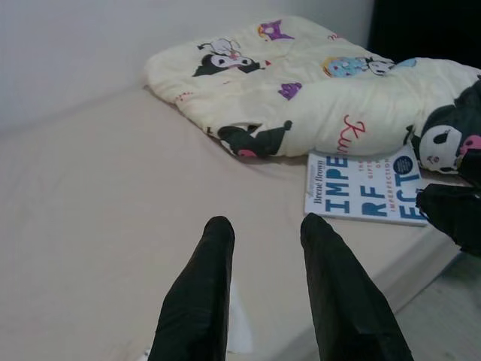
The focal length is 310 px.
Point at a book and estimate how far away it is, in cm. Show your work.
Pixel: (376, 189)
Opposite edges: (307, 185), (423, 185)
Apparent span = 423 - 307 = 116 px
Real span ≈ 20.0 cm
Depth = focal length × real span / apparent span = 310 × 20.0 / 116 = 53.4 cm
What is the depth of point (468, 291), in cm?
84.7
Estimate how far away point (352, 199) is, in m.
0.532
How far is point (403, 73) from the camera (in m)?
0.631
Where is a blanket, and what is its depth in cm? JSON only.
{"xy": [281, 86], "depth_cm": 77.7}
